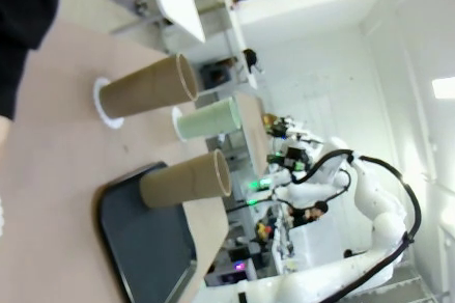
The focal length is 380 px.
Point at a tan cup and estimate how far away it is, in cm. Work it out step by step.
Pixel: (199, 177)
Opposite edges: (140, 187), (228, 171)
Size in the image = √((228 − 140)² + (187 − 171)²) = 89 px
Physical size ≈ 17.0 cm
Distance = focal length × physical size / size in the image = 380 × 17.0 / 89 = 72.6 cm
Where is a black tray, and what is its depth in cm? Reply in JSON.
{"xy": [148, 244], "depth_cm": 68.7}
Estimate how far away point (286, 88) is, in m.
5.202
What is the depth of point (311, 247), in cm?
270.6
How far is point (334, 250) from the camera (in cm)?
268.0
